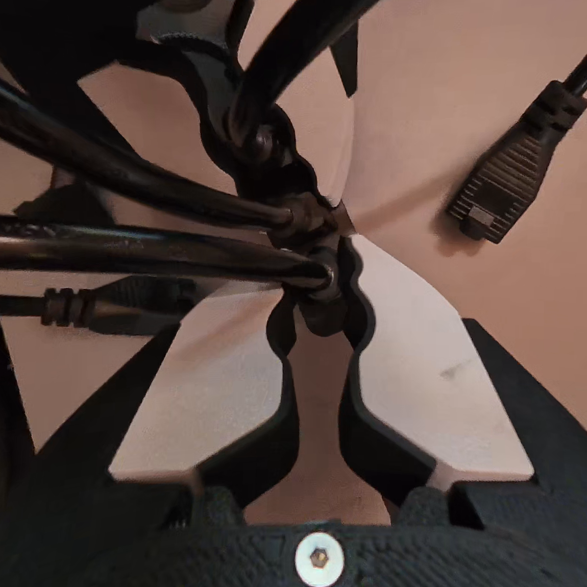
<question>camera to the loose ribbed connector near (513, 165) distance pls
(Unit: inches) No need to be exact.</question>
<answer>6in</answer>
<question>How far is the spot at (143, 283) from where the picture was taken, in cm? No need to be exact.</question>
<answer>21cm</answer>
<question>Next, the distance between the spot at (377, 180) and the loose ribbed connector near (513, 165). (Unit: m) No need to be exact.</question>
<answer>0.07m</answer>
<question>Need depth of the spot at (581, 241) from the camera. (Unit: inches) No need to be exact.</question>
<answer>7in</answer>
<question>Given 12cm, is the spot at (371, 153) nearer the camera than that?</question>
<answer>no</answer>
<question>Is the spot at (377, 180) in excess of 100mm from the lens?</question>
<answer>yes</answer>
